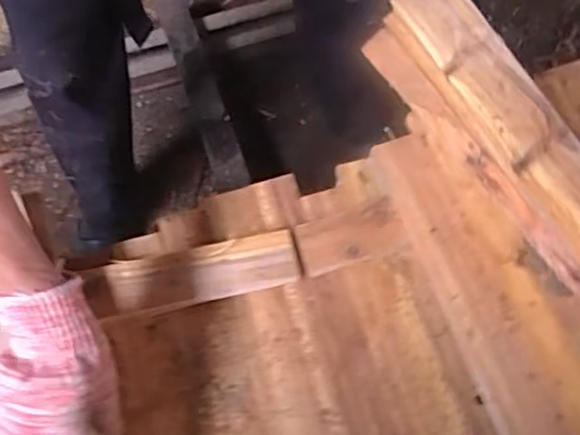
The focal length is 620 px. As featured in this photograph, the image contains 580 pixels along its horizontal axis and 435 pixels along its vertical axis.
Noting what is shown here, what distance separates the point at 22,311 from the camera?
44.2cm

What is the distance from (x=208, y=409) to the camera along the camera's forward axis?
599mm

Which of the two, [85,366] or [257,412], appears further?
[257,412]

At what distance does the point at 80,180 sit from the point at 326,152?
0.43m

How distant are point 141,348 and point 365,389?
0.738 ft

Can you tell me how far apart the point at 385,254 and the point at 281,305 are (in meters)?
0.12

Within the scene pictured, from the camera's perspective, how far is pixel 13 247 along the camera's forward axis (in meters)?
0.42

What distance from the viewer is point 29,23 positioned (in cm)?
58.0

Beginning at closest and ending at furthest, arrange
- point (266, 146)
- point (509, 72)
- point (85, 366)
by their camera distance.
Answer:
1. point (85, 366)
2. point (509, 72)
3. point (266, 146)

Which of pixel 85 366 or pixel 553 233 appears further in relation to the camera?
pixel 553 233

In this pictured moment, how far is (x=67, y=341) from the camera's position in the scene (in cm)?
44.6

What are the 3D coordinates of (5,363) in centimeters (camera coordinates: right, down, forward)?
(-20.2, 10.3, 44.4)

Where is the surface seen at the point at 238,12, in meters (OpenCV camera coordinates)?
(-0.096, -0.384, 1.164)

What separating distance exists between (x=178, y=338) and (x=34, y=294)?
0.715ft

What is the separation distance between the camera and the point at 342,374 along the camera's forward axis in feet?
2.02

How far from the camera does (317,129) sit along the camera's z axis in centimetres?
110.4

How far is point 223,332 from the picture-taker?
63.3 centimetres

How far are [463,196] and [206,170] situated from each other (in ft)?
1.83

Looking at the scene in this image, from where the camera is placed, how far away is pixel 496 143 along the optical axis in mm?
503

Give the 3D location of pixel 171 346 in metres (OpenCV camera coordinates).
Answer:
(-0.119, 0.129, 0.624)

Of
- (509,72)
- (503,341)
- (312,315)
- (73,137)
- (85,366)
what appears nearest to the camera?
(85,366)

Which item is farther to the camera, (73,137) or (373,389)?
(73,137)

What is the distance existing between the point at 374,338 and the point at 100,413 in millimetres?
279
